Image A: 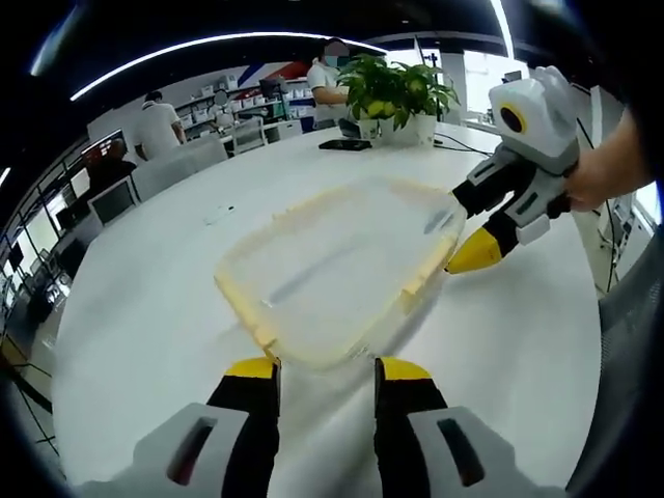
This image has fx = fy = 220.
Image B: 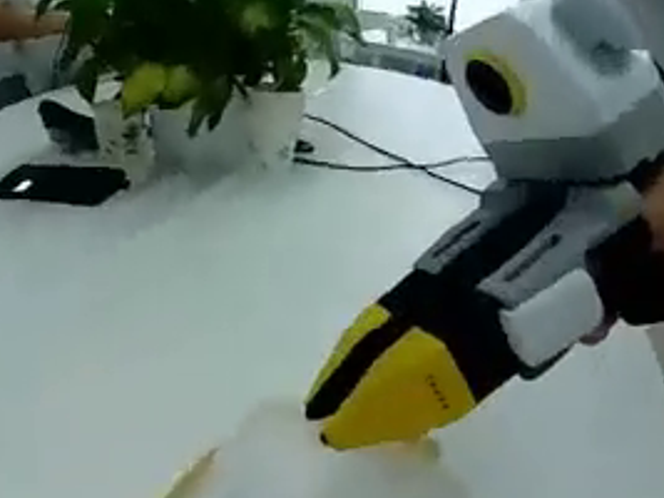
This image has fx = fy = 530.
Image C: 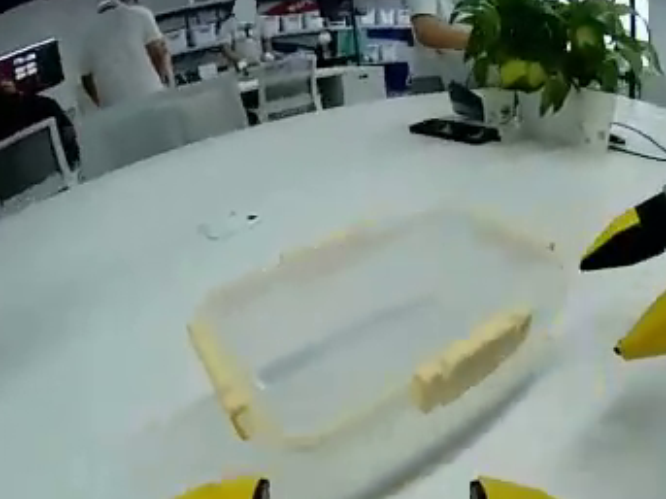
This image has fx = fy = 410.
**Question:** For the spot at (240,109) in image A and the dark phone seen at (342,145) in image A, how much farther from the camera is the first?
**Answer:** 143.3 inches

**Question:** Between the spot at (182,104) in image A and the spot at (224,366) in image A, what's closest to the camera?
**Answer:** the spot at (224,366) in image A

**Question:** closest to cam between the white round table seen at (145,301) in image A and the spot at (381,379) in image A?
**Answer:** the spot at (381,379) in image A

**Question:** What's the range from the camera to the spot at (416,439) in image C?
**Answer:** 7.4 inches

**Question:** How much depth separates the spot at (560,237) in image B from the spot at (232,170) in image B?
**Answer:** 19.5 inches

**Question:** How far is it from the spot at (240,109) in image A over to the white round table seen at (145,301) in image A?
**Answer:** 231.2 inches

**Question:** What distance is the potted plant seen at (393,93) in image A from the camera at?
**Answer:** 19.0 inches

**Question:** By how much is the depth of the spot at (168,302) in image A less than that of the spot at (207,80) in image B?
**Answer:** 14.0 inches

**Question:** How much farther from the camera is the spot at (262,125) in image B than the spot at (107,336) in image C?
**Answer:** 13.0 inches

